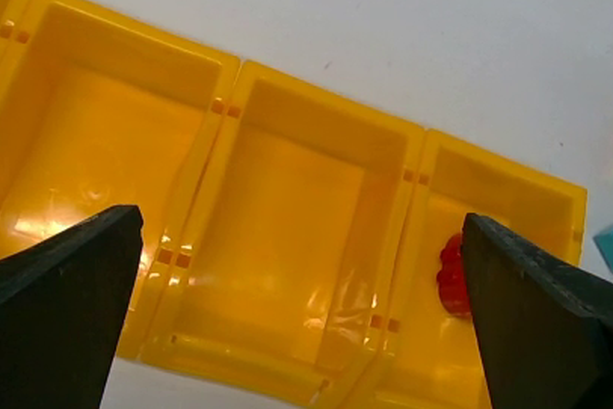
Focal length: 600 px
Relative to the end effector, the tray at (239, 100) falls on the left.
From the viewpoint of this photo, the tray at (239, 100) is 0.339 metres away.
